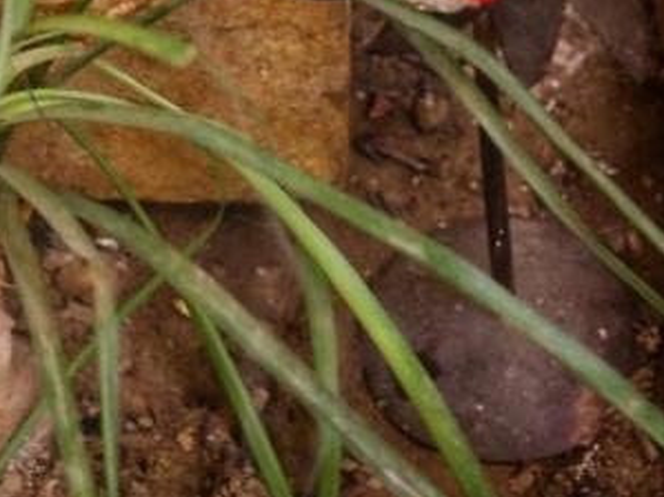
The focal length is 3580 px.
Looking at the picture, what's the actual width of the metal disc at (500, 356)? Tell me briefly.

That'd be about 0.082 m.

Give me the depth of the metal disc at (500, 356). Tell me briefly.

It's roughly 1.190 m from the lens.

